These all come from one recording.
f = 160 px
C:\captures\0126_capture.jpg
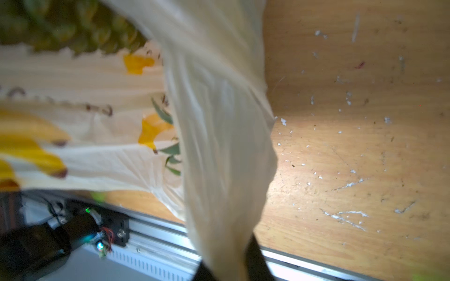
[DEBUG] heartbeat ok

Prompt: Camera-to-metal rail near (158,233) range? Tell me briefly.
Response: I'd say 32.8 cm.

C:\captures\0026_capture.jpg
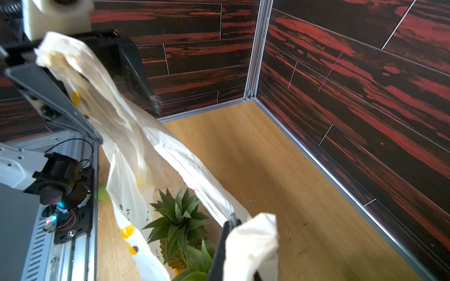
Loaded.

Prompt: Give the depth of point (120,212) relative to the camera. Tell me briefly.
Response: Roughly 18.0 cm.

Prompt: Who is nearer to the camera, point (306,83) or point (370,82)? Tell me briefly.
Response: Should be point (370,82).

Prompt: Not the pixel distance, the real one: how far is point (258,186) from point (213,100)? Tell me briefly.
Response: ~49.6 cm

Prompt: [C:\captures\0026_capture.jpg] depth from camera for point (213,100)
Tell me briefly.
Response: The depth is 84.1 cm.

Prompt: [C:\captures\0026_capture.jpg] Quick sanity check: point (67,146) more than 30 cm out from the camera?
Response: yes

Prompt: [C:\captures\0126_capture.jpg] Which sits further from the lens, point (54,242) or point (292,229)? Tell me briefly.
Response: Point (54,242) sits farther back.

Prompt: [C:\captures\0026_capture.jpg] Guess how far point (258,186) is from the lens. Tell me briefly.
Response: Close to 52.4 cm.

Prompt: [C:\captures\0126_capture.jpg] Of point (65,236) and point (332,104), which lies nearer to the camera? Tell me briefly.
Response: Point (332,104) is closer to the camera.

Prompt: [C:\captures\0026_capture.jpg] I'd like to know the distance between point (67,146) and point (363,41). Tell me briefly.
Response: Around 97.1 cm.

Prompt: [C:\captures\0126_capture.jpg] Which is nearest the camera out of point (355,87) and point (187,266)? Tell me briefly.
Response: It looks like point (355,87) is nearer.

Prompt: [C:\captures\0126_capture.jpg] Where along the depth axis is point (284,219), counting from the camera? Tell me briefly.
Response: Maybe 24.7 cm.

